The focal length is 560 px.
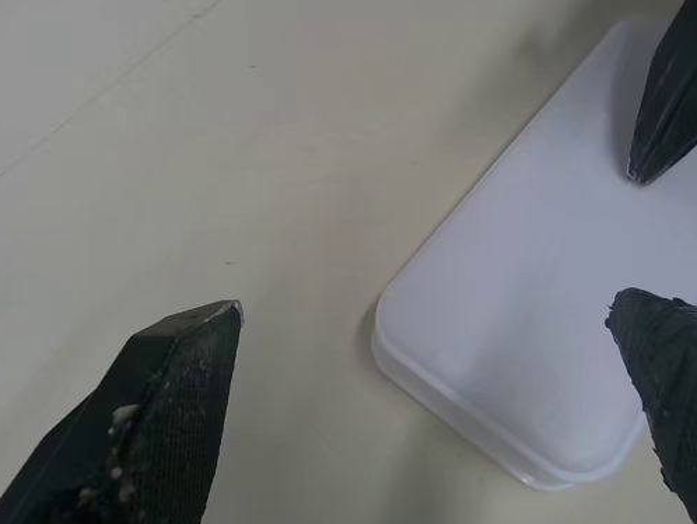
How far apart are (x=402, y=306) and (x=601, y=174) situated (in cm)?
9.6

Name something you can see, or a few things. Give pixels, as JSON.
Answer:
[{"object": "case", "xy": [596, 282]}]

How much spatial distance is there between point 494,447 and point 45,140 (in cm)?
21.4

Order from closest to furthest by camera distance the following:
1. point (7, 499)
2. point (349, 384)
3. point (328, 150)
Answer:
point (7, 499), point (349, 384), point (328, 150)

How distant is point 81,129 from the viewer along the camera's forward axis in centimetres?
23.7

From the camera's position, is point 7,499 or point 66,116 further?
point 66,116

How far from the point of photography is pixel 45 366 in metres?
0.186

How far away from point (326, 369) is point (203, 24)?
0.601 ft

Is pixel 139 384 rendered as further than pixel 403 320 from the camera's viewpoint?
No

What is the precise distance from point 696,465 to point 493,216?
5.53 inches

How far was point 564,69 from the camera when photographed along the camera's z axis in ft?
0.792

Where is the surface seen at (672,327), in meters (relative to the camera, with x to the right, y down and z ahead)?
(0.050, 0.010, 0.081)

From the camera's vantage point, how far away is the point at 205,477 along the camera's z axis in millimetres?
84

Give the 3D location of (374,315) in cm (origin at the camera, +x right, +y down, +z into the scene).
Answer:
(0.9, 1.9, 19.1)

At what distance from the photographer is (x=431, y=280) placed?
19.5cm

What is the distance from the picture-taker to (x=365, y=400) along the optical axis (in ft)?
0.588

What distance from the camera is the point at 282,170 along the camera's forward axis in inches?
8.79

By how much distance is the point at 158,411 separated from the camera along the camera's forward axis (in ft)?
0.222
